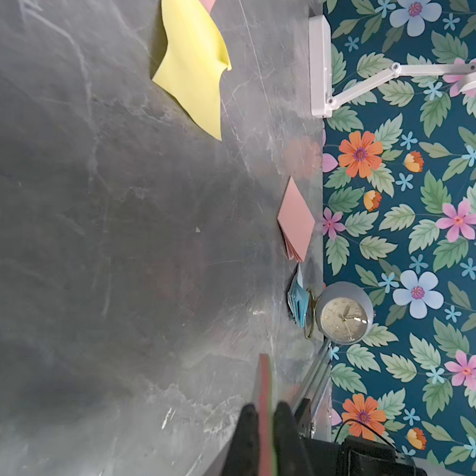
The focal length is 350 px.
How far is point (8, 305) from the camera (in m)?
0.13
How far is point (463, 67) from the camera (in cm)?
50.8
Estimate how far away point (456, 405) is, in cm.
66.4
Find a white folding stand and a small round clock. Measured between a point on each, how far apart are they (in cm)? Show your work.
White folding stand: pixel (325, 103), depth: about 57.0 cm
Small round clock: pixel (343, 312), depth: about 52.7 cm
Offset in the image plane: about 30.9 cm
Depth offset = 57.0 - 52.7 = 4.3 cm
Total distance = sqrt(offset in the image plane^2 + depth offset^2) = sqrt(30.9^2 + 4.3^2) = 31.2 cm
